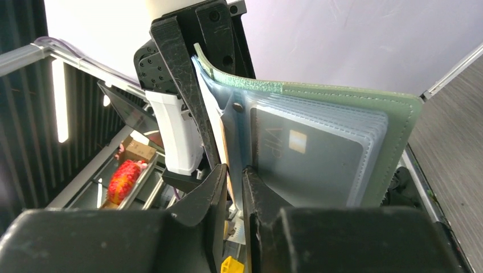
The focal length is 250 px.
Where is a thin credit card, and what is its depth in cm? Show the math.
Pixel: (299, 153)
Edge pixels: (251, 147), (354, 179)
Size in pixels = sqrt((354 - 251)**2 + (179 - 147)**2) = 108 px
True size ~ 5.4 cm
Distance = focal length * true size / size in pixels = 250 * 5.4 / 108 = 12.5 cm
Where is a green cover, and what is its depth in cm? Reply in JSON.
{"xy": [400, 105], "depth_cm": 9.0}
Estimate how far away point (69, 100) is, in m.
2.92
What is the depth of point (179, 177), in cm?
44.1
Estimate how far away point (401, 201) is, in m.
0.41
